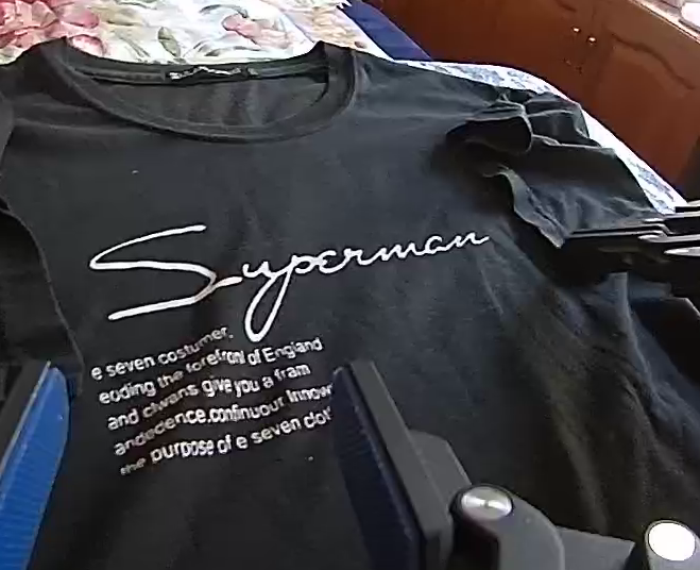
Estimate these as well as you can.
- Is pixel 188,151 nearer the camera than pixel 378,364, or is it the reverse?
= pixel 378,364
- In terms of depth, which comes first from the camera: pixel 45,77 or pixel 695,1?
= pixel 45,77
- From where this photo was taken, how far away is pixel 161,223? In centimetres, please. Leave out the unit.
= 27.4
